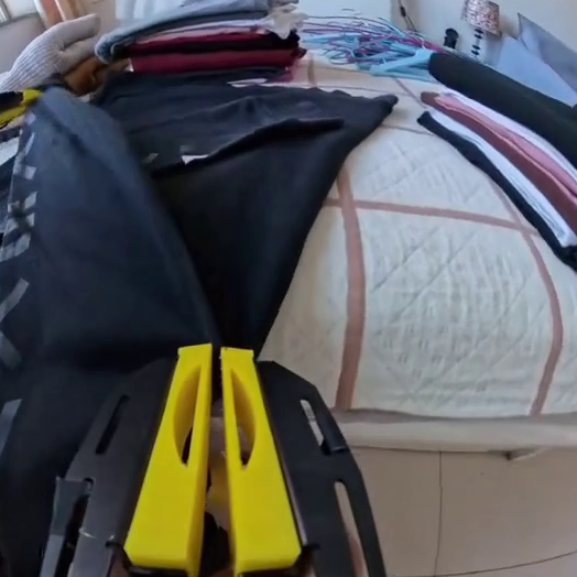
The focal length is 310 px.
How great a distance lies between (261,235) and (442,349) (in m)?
0.151

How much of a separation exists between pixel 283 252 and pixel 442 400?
161 millimetres

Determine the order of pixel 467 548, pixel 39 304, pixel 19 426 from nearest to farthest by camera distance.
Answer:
pixel 19 426
pixel 39 304
pixel 467 548

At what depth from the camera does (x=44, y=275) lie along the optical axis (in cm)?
19.4

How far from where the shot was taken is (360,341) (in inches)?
8.32

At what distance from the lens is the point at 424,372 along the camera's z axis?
0.214 m

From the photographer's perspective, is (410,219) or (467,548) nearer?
(410,219)

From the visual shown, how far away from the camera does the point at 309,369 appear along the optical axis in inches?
8.52

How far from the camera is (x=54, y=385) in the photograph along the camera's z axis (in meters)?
0.151

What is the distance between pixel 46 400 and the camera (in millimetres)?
145

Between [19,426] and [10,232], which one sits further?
[10,232]

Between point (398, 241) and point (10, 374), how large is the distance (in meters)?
0.303

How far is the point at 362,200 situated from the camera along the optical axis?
0.862 feet

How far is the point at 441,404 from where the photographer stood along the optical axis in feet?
0.718

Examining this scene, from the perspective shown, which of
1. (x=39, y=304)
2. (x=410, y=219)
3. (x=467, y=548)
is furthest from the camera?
(x=467, y=548)

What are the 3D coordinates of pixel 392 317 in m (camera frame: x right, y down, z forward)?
(0.071, 0.017, 0.210)

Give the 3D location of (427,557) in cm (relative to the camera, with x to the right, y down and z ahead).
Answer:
(35.8, 55.0, 48.4)

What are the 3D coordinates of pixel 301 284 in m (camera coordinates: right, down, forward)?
(0.009, -0.003, 0.216)

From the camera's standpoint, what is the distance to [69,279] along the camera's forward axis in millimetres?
190

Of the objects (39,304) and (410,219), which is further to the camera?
(410,219)

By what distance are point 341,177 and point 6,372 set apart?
0.319m

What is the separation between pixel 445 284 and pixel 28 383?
0.991 ft
